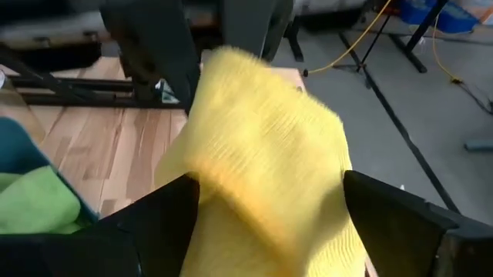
(1) Identify whether the green microfiber towel at (x=40, y=205) is left or right of the gripper in the image. Return JSON.
Solution: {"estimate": "left"}
(2) How should I move — left/right, up/down — so the gripper aims at the yellow microfiber towel at (x=259, y=146) (cm)? Round it. Return JSON. Count left and down as positive.
Solution: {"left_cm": 1, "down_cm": -2}
(3) Guess how far the green microfiber towel at (x=40, y=205) is from the lens. In cm, please. Round it. Return JSON.
Solution: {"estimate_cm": 31}
(4) What's the vertical misalignment between the gripper heading and the green microfiber towel at (x=40, y=205), seen in the wrist cam (cm)? Round it. Return JSON. Count down as positive.
Solution: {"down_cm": 13}
